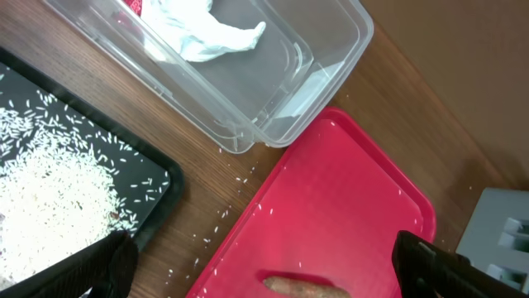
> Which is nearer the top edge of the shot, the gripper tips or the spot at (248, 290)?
the gripper tips
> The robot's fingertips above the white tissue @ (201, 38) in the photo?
no
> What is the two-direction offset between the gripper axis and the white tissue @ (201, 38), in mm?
left by 73, up by 52
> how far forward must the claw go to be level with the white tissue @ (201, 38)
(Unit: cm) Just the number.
25.6
